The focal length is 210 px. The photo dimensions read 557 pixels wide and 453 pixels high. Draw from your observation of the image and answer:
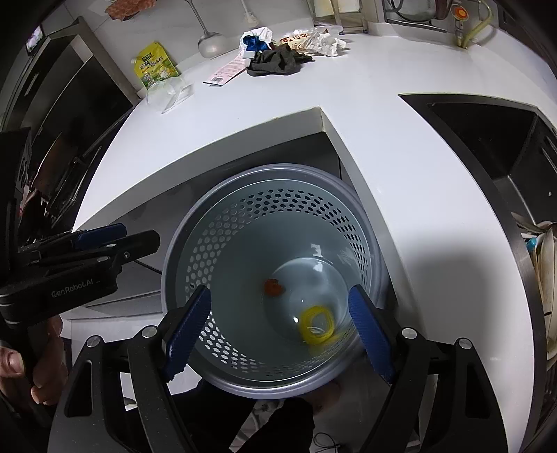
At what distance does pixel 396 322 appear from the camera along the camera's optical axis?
80 mm

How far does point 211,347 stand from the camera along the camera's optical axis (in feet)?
0.758

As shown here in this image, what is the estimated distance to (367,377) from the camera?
64.2cm

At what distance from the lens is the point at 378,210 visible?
0.130 meters

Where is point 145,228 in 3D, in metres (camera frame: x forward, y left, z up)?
(0.353, 0.257, 0.018)

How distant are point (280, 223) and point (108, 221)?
0.304 meters

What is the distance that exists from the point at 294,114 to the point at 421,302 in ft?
0.674

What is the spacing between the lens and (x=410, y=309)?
0.340 feet

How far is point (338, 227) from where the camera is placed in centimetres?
28.1

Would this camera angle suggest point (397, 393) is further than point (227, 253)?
No

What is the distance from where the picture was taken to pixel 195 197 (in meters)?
0.310

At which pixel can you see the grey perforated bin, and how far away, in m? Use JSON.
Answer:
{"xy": [272, 285], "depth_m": 0.454}

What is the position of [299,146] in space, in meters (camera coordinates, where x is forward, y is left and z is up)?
(0.248, -0.025, 0.113)

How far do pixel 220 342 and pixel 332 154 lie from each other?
298 millimetres

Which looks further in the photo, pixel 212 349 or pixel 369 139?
pixel 212 349

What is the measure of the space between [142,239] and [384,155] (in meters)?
0.195

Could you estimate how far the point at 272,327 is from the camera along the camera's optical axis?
41.2 cm

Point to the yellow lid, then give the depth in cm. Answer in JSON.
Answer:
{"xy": [318, 325], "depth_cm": 39.9}

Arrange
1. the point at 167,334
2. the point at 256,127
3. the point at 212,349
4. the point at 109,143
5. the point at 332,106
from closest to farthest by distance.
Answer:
the point at 167,334, the point at 332,106, the point at 256,127, the point at 212,349, the point at 109,143
